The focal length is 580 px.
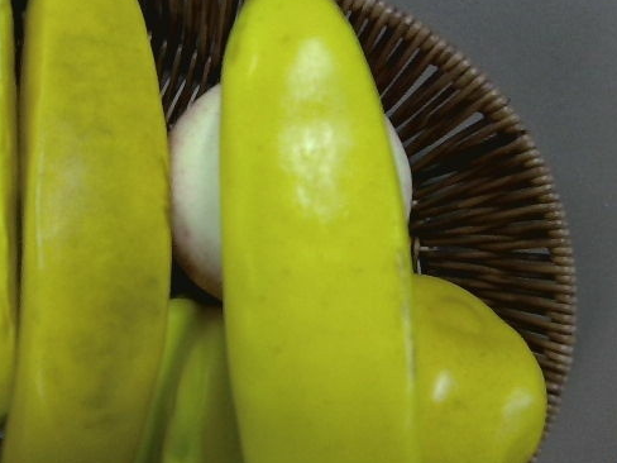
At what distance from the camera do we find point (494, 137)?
196mm

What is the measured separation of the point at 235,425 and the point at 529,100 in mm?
167

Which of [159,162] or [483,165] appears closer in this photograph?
[159,162]

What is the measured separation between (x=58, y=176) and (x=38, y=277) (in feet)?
0.086

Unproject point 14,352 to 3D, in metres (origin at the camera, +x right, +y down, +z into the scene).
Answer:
(-0.081, 0.033, 0.159)

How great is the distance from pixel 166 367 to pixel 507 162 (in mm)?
127

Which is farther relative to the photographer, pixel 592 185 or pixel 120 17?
pixel 592 185

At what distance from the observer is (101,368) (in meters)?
0.149

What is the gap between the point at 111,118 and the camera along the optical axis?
0.159 meters

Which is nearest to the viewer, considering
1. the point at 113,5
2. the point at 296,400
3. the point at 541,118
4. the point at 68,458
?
the point at 296,400

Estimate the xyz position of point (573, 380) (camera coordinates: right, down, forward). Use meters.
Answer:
(0.109, 0.061, 0.249)

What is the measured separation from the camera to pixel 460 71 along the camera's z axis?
0.189 metres

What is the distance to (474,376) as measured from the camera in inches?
6.54

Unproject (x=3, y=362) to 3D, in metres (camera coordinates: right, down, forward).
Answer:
(-0.084, 0.036, 0.159)

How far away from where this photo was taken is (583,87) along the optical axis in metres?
0.234

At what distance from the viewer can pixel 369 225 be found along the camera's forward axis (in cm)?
12.1

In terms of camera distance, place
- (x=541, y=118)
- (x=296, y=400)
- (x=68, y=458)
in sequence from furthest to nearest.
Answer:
(x=541, y=118), (x=68, y=458), (x=296, y=400)

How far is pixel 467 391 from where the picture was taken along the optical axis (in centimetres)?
16.4

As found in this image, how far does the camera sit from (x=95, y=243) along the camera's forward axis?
148 millimetres

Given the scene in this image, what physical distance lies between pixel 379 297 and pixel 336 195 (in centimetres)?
2.3

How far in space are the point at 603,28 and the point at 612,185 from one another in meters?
0.062

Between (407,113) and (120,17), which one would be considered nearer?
(120,17)

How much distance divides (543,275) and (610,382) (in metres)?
0.079
